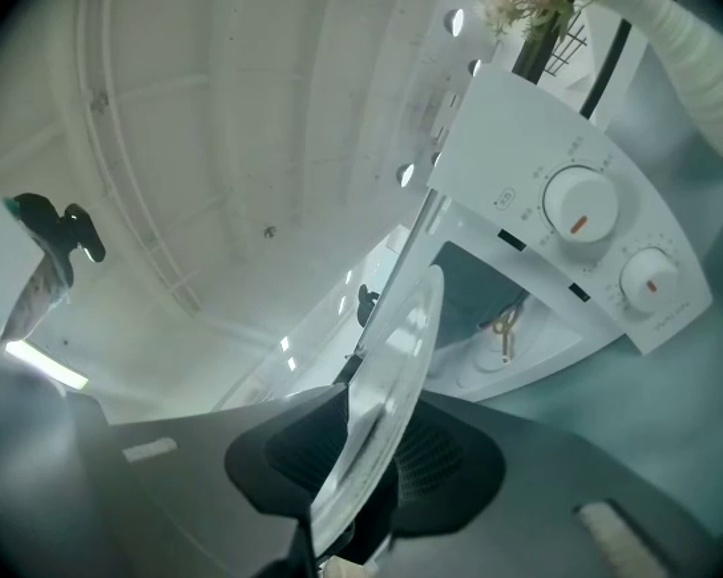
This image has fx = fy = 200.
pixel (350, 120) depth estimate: 2.67 m.
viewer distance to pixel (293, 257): 3.19 m.
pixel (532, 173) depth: 0.08 m.
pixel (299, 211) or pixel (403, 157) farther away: Pixel (403, 157).
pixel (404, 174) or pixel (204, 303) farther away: Pixel (404, 174).
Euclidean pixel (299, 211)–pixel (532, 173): 3.39 m.
